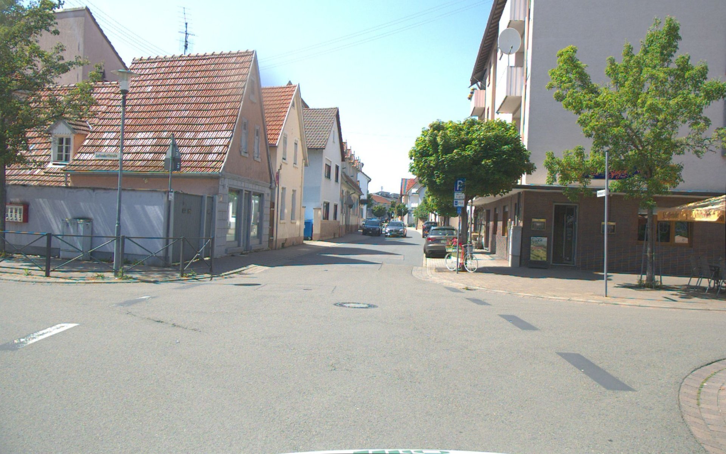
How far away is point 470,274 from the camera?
19.9 meters

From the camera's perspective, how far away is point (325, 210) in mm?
43309

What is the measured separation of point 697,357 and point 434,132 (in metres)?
14.2

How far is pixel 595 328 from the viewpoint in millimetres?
9270

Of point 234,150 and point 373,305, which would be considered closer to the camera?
point 373,305

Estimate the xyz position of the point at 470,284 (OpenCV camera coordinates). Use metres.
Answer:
(2.88, 1.65, 17.31)

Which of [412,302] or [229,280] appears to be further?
[229,280]

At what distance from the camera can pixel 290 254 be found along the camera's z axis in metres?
26.1

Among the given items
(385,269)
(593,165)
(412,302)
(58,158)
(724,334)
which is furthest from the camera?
(58,158)

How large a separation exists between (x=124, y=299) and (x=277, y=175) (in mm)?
17276

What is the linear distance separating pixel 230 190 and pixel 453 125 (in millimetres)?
8261

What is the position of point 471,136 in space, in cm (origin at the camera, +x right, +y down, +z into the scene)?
(345, -281, 2062)

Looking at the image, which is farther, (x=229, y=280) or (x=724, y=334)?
(x=229, y=280)

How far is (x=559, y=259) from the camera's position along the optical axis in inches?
986

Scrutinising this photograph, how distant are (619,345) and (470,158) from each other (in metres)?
12.3

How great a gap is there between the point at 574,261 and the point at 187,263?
1387 cm

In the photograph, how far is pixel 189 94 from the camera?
23749 mm

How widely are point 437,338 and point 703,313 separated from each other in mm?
7898

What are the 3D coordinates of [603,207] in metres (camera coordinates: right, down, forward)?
(8.57, -0.53, 22.29)

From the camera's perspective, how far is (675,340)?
28.4 ft

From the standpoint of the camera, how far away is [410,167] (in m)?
22.1

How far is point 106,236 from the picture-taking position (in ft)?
56.6

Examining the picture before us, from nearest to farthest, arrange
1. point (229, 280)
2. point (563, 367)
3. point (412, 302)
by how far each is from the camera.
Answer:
point (563, 367)
point (412, 302)
point (229, 280)
